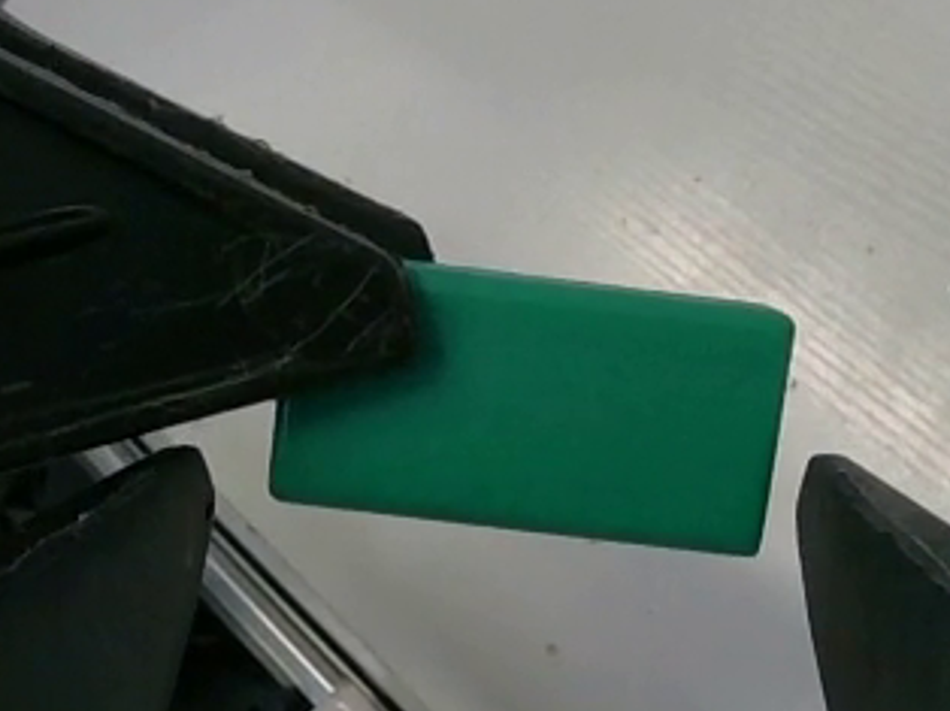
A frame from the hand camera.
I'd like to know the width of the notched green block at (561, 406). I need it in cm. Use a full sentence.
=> Edge to edge, the notched green block at (561, 406) spans 2.9 cm.
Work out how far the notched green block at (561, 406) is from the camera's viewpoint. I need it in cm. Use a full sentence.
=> The estimated depth of the notched green block at (561, 406) from the camera is 13.9 cm.
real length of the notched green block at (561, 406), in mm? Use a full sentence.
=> The physical length of the notched green block at (561, 406) comes to roughly 50 mm.
